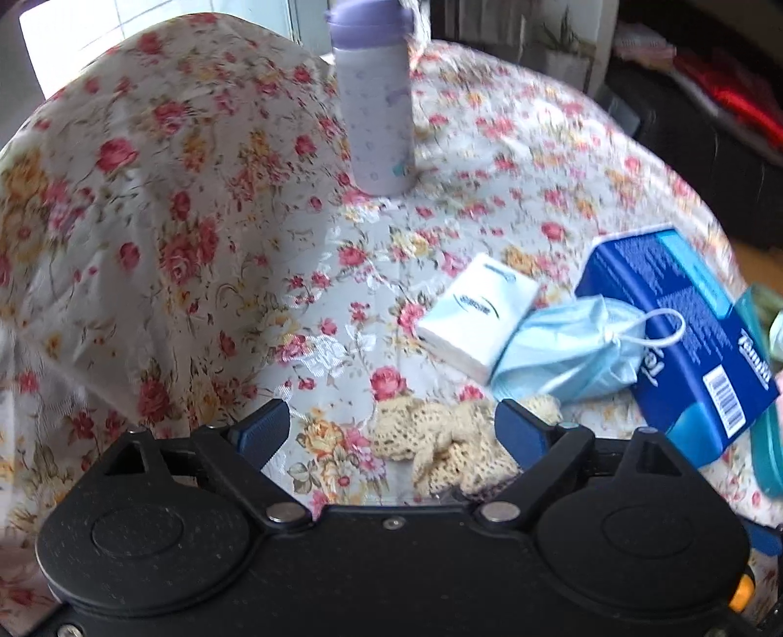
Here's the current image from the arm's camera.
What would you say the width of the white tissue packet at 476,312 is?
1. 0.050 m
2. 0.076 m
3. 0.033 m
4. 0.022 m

1

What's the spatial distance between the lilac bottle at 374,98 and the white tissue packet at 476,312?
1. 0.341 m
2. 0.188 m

2

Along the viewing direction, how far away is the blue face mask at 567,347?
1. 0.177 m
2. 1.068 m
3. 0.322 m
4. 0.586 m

1

